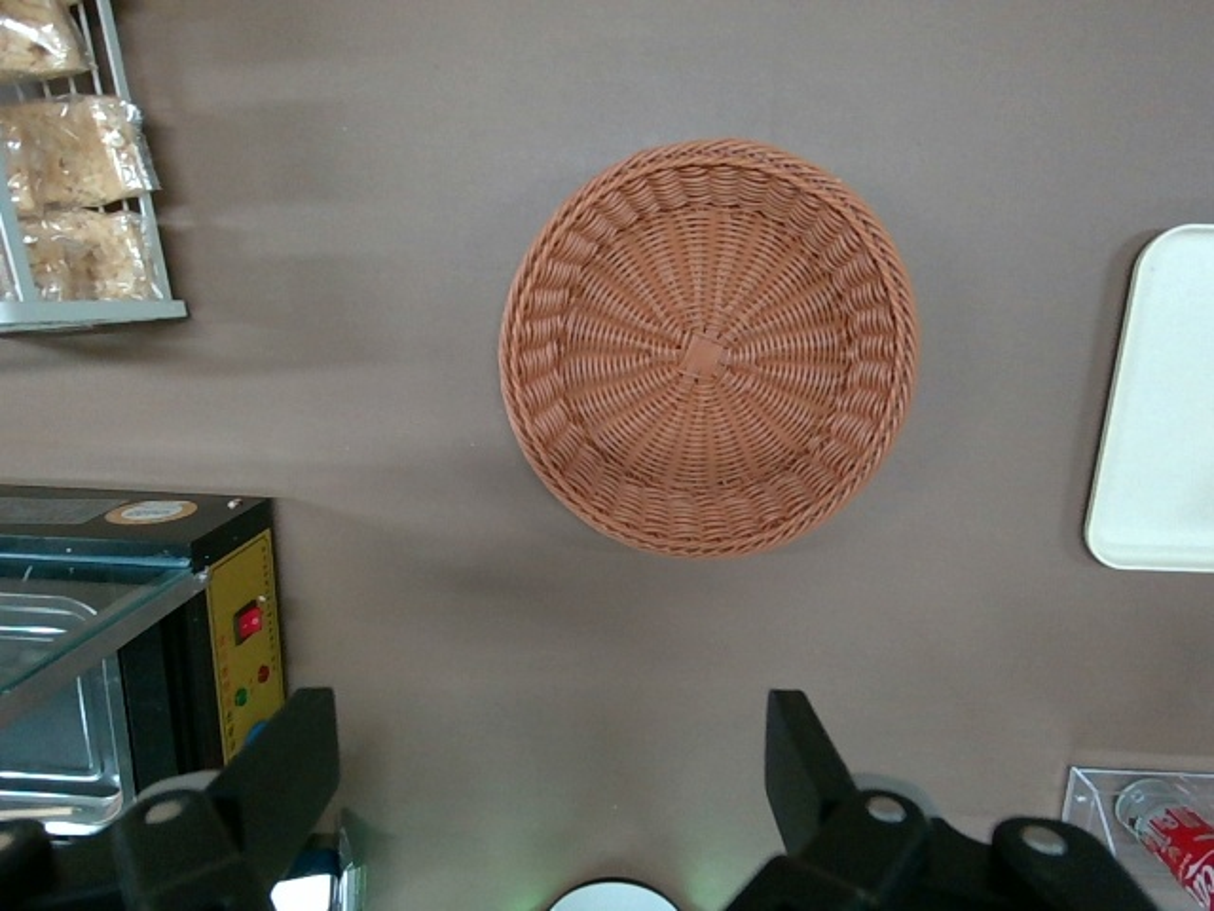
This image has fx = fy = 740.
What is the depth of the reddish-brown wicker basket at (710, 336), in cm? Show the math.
Real size ≈ 28.8 cm
Edges: (501, 348), (917, 348)
Apparent size = 917 - 501 = 416 px
Depth = focal length * real size / apparent size = 740 * 28.8 / 416 = 51.2 cm
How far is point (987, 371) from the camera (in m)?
0.56
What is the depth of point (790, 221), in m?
0.52
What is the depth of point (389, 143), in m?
0.54
